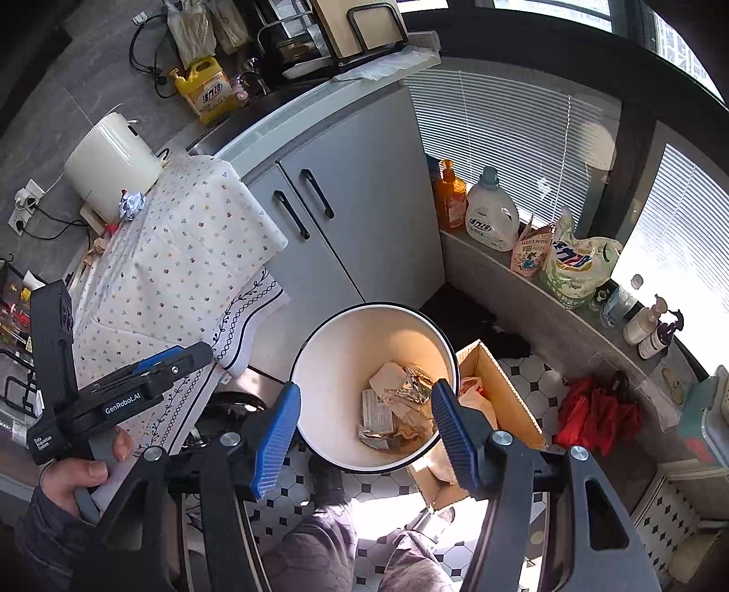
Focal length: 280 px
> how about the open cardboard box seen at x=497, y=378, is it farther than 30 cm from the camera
Yes
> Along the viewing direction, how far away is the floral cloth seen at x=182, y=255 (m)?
0.350
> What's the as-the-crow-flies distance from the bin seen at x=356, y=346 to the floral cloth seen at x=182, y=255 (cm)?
32.9
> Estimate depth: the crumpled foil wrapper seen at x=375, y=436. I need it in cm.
52.6
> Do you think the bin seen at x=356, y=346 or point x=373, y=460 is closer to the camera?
point x=373, y=460
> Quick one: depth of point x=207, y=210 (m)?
0.345
